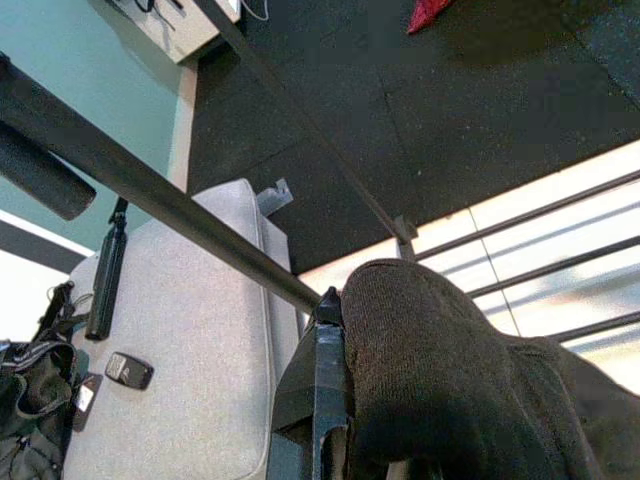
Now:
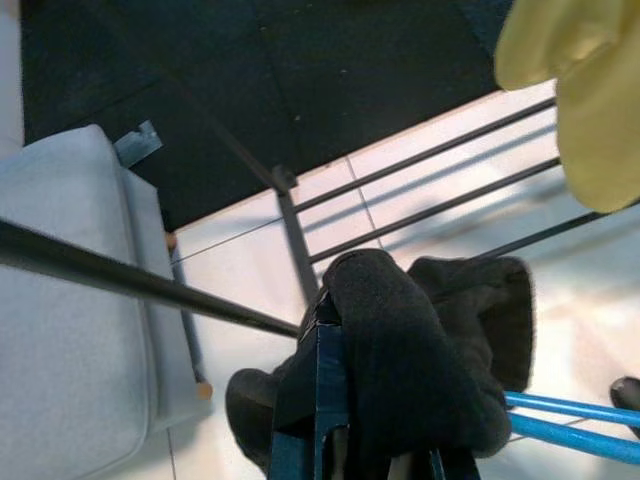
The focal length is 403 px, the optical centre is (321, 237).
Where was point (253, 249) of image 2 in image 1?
hidden
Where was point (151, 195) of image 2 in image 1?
[283, 241]
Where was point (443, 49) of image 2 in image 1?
[576, 100]
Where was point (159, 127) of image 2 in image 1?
[291, 184]
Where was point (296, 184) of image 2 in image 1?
[416, 235]
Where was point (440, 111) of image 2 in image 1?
[573, 161]
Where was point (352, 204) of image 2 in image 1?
[474, 255]
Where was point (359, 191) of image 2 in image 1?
[481, 242]
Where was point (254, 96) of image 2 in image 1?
[378, 154]
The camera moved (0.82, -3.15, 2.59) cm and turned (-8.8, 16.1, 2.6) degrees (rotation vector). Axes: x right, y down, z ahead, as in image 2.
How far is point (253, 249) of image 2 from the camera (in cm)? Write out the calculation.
Match in image 1: hidden, so can't triangulate
Depth by eye ≈ 86.9 cm
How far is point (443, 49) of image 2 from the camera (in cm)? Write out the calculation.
Match in image 1: (576, 100)
Lens distortion: small
With the camera's turn undone = (576, 100) rotated by (8.8, -16.1, -2.6) degrees = (442, 40)
Parallax in y = 40 - 49 = -9 px, too small to triangulate
Depth by eye ≈ 84.6 cm
